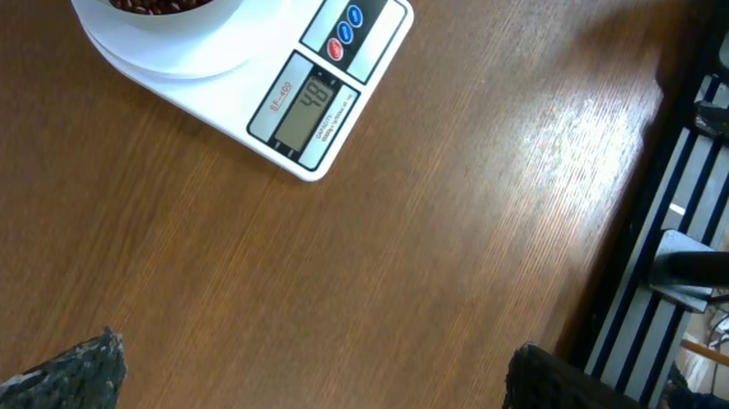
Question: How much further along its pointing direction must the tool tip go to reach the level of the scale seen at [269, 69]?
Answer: 22.7 cm

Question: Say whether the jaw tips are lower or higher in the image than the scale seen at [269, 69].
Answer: Lower

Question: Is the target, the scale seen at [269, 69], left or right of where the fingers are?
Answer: Left

